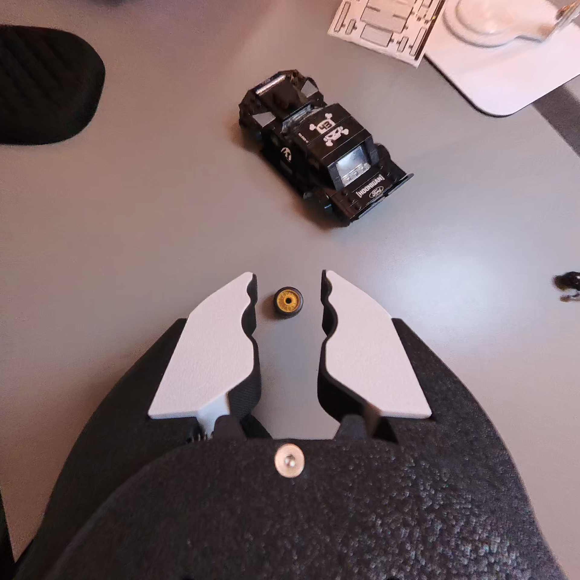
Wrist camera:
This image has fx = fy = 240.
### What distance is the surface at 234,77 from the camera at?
From the look of it, the surface at 234,77 is 0.256 m from the camera.

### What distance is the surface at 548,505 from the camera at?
From the look of it, the surface at 548,505 is 0.173 m from the camera.

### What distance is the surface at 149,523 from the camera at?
From the look of it, the surface at 149,523 is 0.042 m from the camera.

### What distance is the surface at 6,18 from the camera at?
From the look of it, the surface at 6,18 is 0.269 m from the camera.

